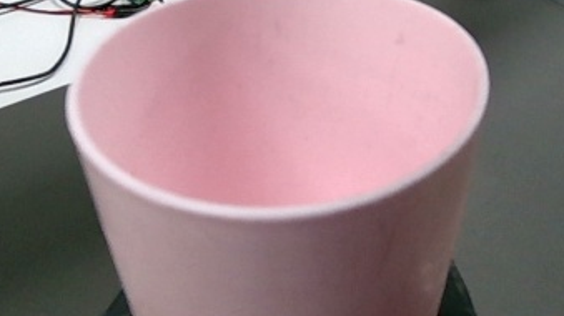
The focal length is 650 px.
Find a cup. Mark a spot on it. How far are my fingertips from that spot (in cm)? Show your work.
Where the fingertips would meet: at (299, 315), depth ≈ 16.4 cm
Cup: at (285, 215), depth ≈ 8.0 cm
Ahead = object depth − fingertip depth = 8.0 − 16.4 = -8.4 cm
Right of the fingertips ≈ 0.4 cm
Down from the fingertips ≈ -4.5 cm
Total distance = √(ahead² + right² + down²) = √((-8.4)² + 0.4² + (-4.5)²) = 9.5 cm
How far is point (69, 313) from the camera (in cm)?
51.1
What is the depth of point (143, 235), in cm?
8.9
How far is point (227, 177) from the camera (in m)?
0.15
